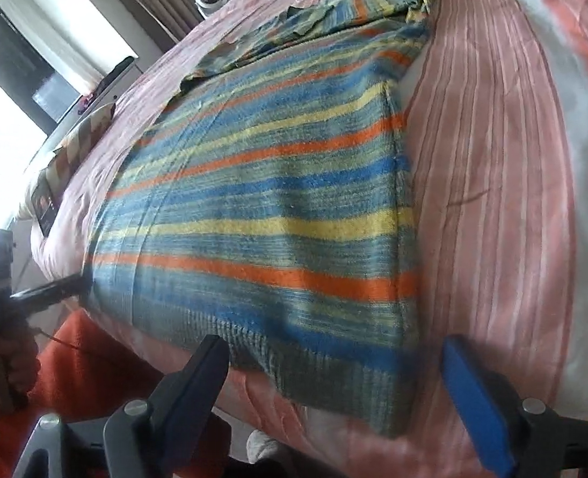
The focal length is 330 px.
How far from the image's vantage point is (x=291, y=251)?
6.00 inches

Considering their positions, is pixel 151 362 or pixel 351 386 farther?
pixel 151 362

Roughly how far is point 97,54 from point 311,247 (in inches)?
120.56

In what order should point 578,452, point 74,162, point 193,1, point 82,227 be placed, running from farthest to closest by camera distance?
point 193,1
point 74,162
point 82,227
point 578,452

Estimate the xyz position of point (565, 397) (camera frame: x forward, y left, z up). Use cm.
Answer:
(6.8, -8.3, -5.0)

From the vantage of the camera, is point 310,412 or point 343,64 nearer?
point 310,412

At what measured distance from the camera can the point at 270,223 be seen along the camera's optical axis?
0.167 meters

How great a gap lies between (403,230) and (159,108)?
1.716 feet

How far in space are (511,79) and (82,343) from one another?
568 millimetres

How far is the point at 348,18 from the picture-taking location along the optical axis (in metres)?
0.303

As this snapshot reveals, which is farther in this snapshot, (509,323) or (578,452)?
(509,323)

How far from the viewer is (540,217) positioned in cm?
9.5

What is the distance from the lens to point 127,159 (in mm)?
380

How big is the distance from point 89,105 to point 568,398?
2930 millimetres

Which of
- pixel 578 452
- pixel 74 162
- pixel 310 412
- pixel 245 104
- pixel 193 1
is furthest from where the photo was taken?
pixel 193 1

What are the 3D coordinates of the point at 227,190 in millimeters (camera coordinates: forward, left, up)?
(204, 42, 30)

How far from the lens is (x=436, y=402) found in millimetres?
98

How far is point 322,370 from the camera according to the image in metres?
0.129

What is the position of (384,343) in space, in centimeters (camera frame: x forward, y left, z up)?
(11.0, -3.2, -3.7)

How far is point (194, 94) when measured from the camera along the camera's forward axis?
0.402 m

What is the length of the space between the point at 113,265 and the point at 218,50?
15.73 inches

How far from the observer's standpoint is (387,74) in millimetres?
176

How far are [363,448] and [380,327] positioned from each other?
5.8 cm
